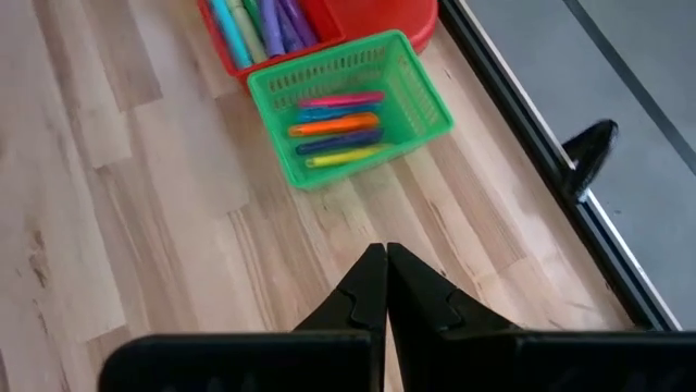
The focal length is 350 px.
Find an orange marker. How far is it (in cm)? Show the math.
Position in the image: (361, 120)
Opposite edges: (289, 131), (377, 118)
Size in the image = sqrt((377 - 289)^2 + (131 - 118)^2) = 89 px
Real size ≈ 8.8 cm
Depth = focal length * real size / size in the image = 350 * 8.8 / 89 = 34.6 cm
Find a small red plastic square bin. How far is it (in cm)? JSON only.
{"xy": [330, 34], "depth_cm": 34.5}
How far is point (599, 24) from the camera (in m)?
1.61
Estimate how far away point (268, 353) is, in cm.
3.5
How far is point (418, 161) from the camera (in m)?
0.36
